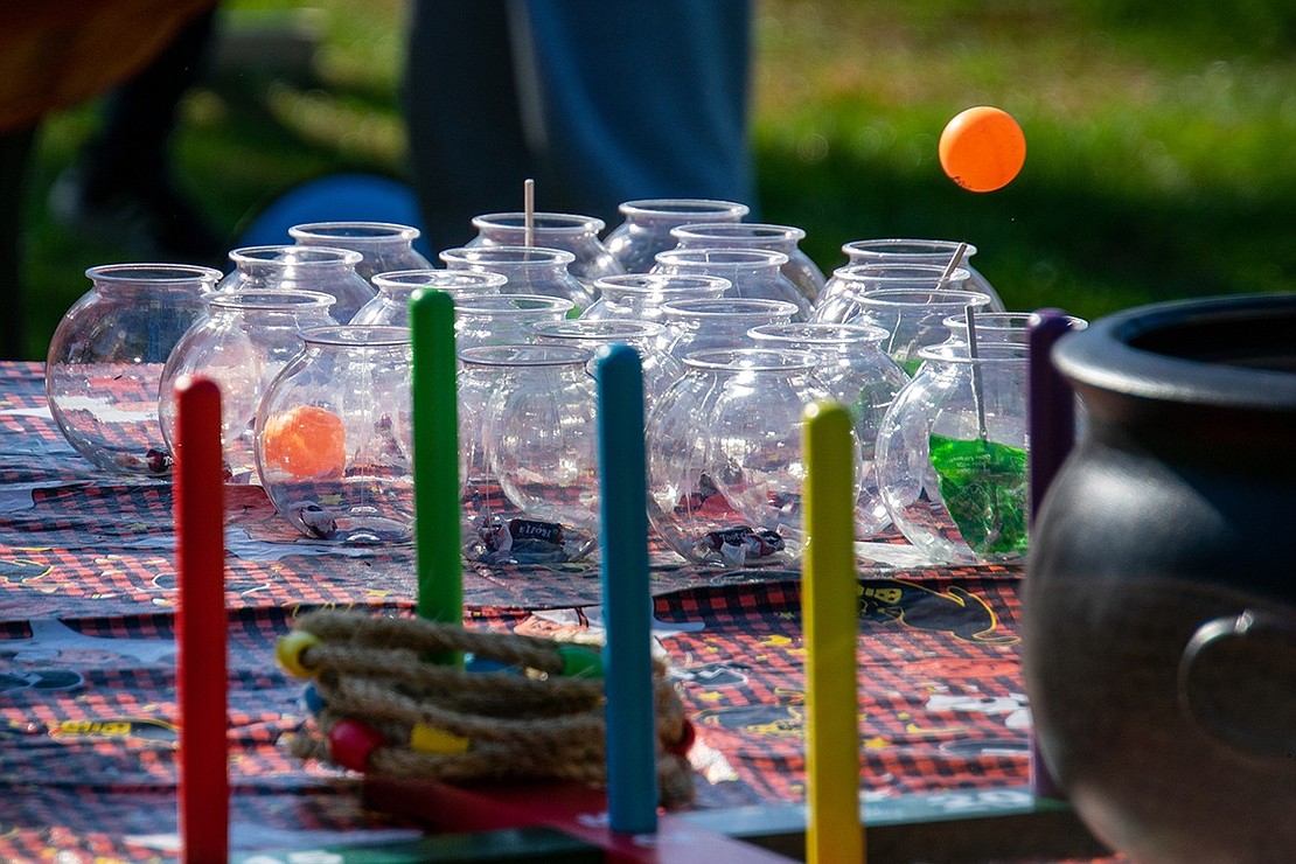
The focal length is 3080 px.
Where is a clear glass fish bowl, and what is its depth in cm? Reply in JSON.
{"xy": [959, 454], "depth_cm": 145.3}
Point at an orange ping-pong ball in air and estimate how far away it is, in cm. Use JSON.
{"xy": [982, 150], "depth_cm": 134.9}
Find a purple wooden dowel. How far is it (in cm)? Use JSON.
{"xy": [1046, 457], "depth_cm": 121.1}
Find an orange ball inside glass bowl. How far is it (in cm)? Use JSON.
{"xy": [305, 441], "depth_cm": 148.5}
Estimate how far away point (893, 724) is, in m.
1.275
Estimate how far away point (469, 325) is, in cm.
153.0
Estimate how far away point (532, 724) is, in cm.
117.9
